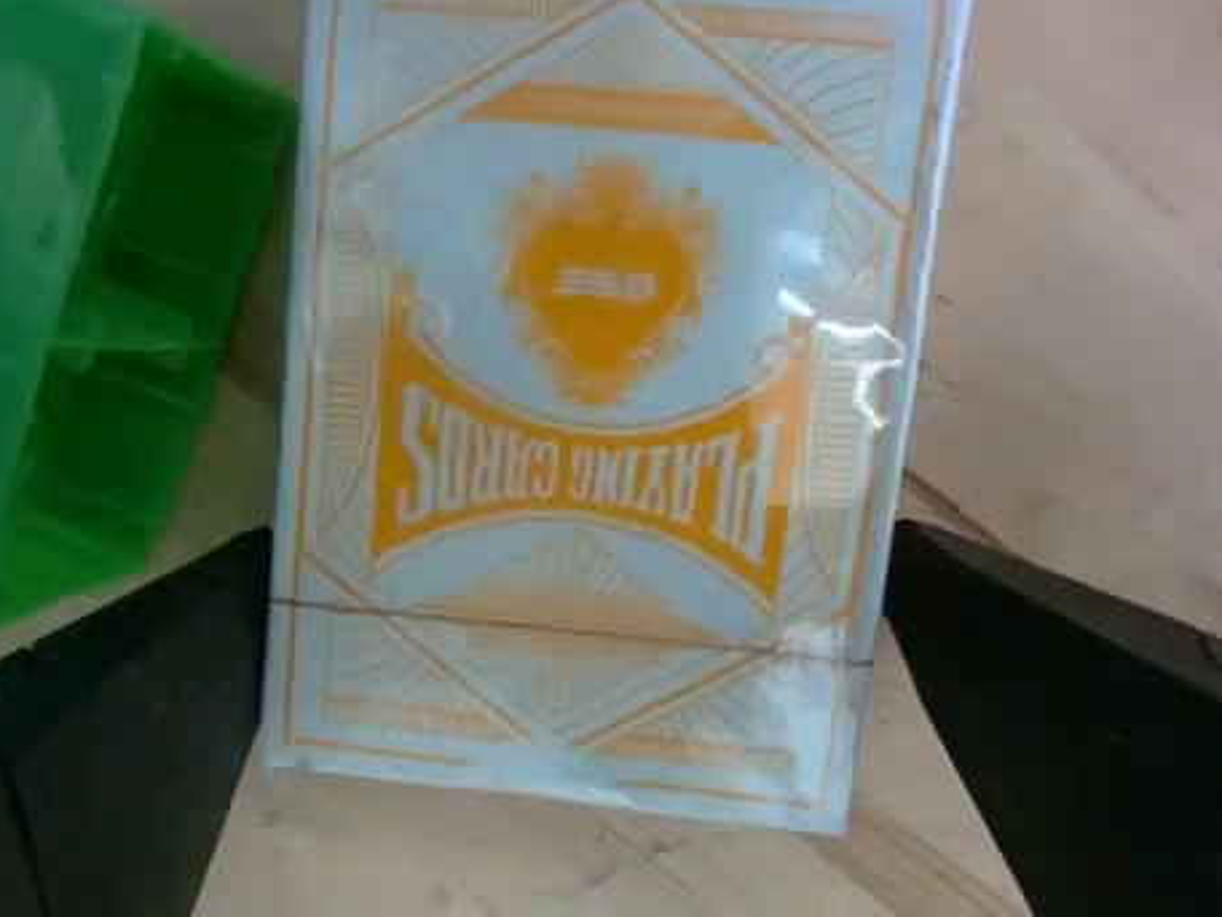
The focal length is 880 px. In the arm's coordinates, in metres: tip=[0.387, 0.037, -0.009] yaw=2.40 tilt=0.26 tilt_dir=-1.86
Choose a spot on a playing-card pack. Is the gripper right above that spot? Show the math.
Playing-card pack: at (598, 395)
Where the gripper would land: (614, 577)
Gap right in the image ≈ -0.002 m
Gap up in the image ≈ 0.024 m
Image right, in the arm's axes = (cos(yaw), sin(yaw)) = (cos(2.40), sin(2.40)) = (-0.737, 0.675)
Image up, in the arm's axes = (-sin(yaw), cos(yaw)) = (-0.675, -0.737)
Move = gap right × image right + gap up × image up = -0.002 × (-0.737, 0.675) + 0.024 × (-0.675, -0.737) = (-0.015, -0.019) m
New position = tip + move = (0.387, 0.037) + (-0.015, -0.019) = (0.372, 0.018) m
Distance to move = √((-0.015)² + (-0.019)²) = 0.024 m
Lined up (within 0.02 m)? 0.024 ≥ 0.02, so no
